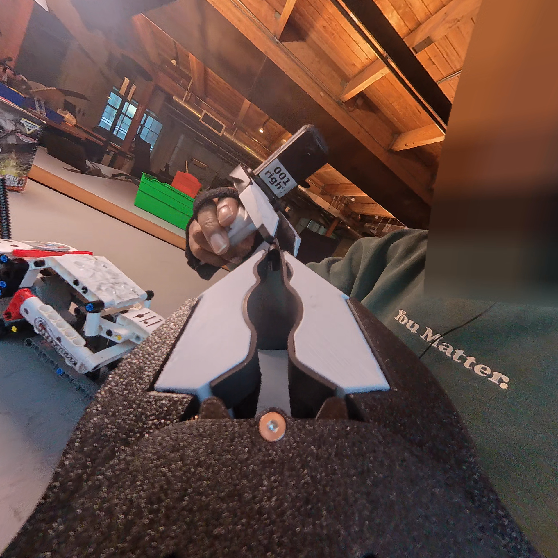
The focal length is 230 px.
Operator: In this image, which is closer: the green bin near (163, 199) or point (269, 69)?
A: the green bin near (163, 199) B: point (269, 69)
Robot: A
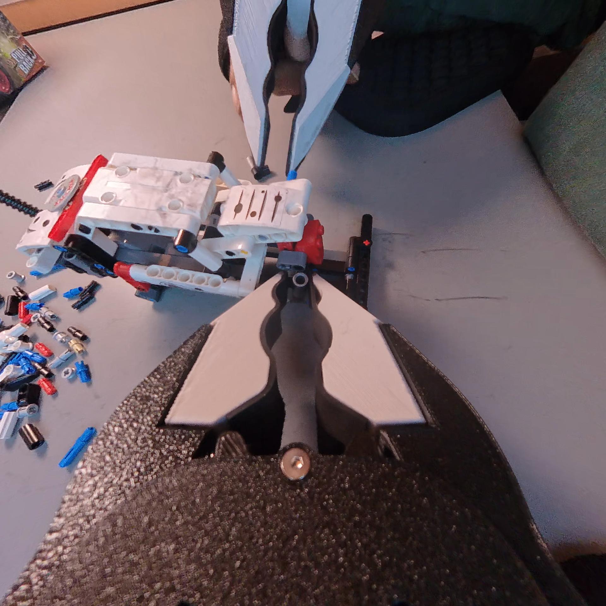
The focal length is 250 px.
Operator: In this image, which is closer: the green cushion near (573, 147) or the white slotted panel near (262, 206)?
A: the white slotted panel B: the green cushion
Robot: A
